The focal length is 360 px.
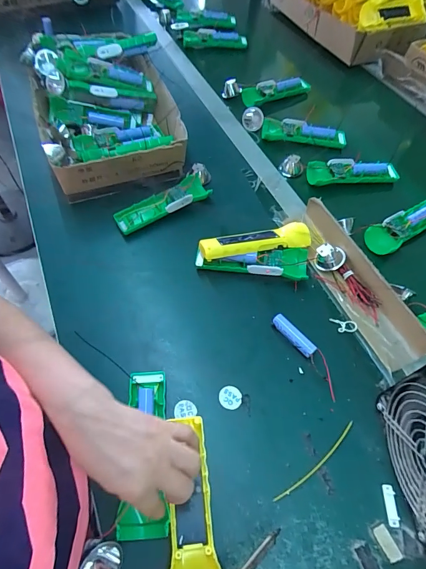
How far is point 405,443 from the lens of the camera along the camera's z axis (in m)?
0.384

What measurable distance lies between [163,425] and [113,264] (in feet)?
0.991

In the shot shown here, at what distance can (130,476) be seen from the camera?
0.965 ft

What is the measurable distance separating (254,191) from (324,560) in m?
0.528

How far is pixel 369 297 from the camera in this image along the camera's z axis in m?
0.510

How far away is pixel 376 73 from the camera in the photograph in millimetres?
902

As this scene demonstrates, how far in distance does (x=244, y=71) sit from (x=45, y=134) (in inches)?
34.11

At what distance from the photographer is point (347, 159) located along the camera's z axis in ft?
2.144

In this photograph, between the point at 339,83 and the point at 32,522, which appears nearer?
the point at 32,522

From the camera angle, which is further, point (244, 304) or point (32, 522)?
point (244, 304)

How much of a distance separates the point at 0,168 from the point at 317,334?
148.0cm

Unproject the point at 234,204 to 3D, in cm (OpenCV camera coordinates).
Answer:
(3.9, -14.7, 65.2)

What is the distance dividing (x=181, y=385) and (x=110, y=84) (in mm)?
604

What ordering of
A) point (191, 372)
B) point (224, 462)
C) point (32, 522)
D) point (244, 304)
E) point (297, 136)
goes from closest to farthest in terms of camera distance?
point (32, 522) → point (224, 462) → point (191, 372) → point (244, 304) → point (297, 136)

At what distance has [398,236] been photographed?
0.574 meters

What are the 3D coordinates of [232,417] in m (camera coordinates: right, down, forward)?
(0.023, 0.159, 0.437)

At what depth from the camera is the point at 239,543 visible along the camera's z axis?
37.2 centimetres

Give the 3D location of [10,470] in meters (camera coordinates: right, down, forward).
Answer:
(-0.147, 0.134, 0.260)

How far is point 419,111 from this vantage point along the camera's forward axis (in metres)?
0.852

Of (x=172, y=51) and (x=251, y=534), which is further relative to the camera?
(x=172, y=51)

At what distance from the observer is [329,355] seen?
0.481 metres

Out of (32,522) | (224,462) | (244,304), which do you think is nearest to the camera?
(32,522)

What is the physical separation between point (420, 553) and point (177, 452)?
272 millimetres
